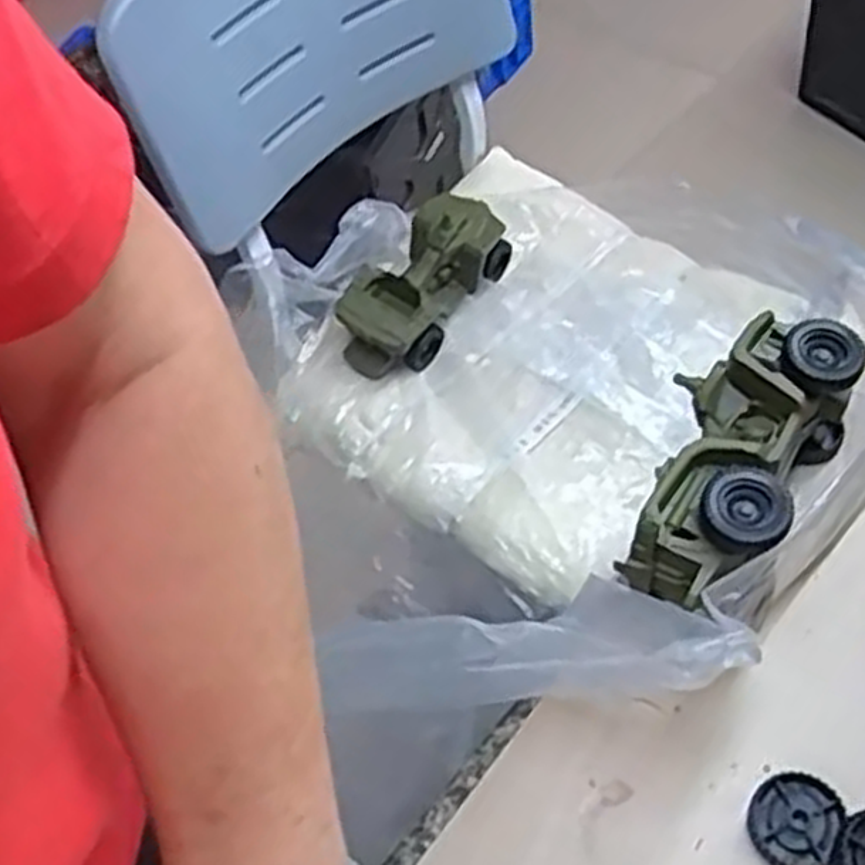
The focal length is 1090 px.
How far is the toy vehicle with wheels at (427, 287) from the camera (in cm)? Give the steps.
Opposite edges: (491, 209), (349, 366)
Real size ≈ 19.1 cm
Size in the image = sqrt((491 - 349)^2 + (366 - 209)^2) = 212 px
Depth = focal length * real size / size in the image = 1090 * 19.1 / 212 = 98.2 cm
